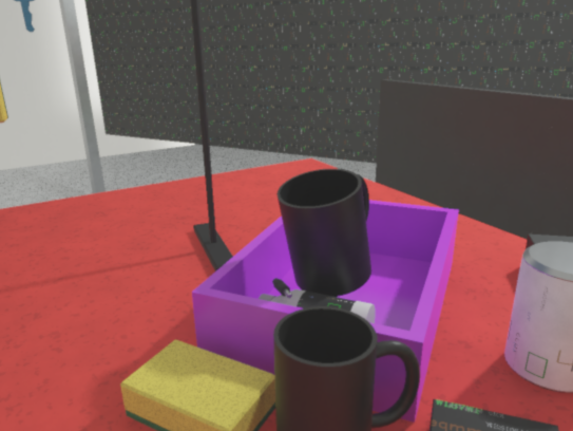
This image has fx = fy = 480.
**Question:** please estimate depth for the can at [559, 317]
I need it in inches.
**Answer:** It's roughly 15.2 inches from the lens.

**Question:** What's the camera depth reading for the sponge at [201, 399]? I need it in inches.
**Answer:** The sponge at [201, 399] sits about 14.1 inches away.

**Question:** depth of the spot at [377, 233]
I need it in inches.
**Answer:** Its depth is about 25.7 inches.

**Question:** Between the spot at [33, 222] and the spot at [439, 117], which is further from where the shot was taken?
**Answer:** the spot at [439, 117]

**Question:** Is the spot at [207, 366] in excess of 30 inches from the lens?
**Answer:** No

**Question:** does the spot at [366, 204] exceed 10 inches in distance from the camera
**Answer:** Yes

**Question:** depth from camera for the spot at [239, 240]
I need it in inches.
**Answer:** Somewhere near 28.4 inches.

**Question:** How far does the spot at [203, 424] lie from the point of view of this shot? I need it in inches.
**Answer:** Close to 13.4 inches.

